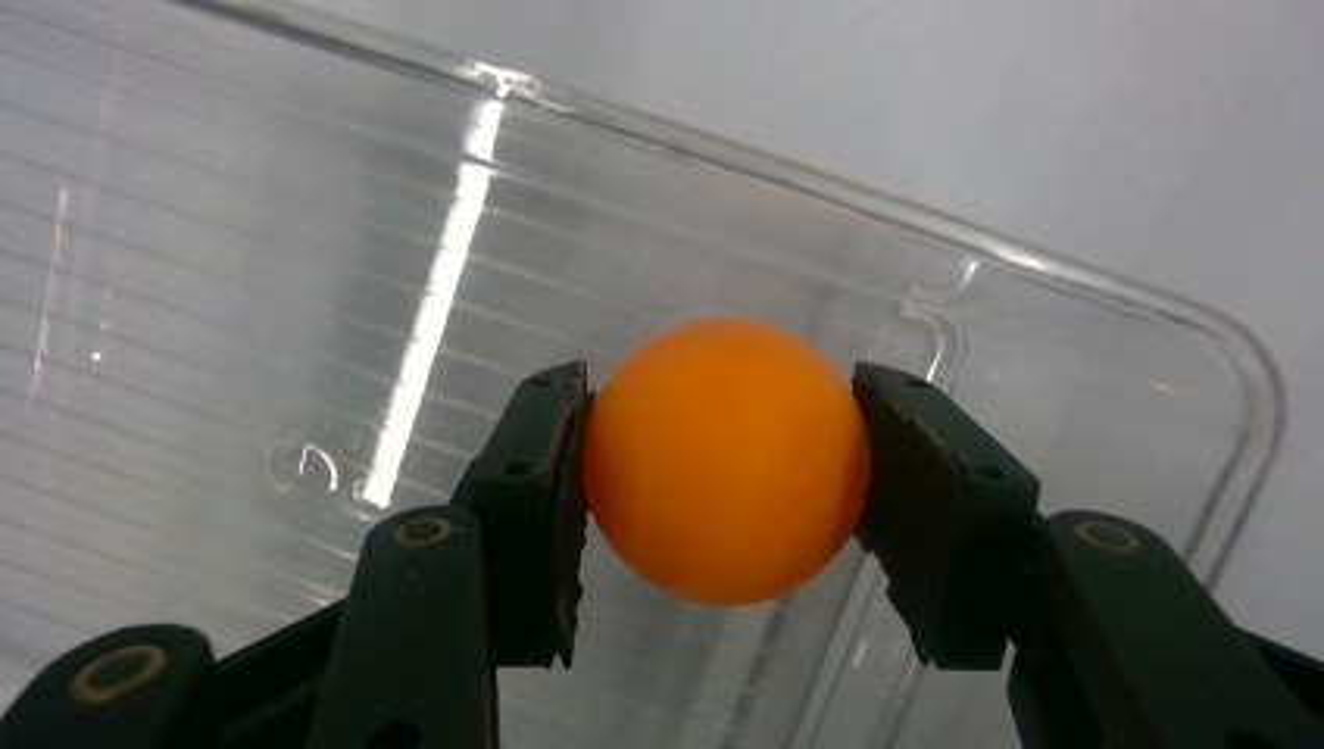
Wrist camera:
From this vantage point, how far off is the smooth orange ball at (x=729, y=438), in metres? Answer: 0.080 metres
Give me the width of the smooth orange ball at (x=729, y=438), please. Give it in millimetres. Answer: 35 millimetres
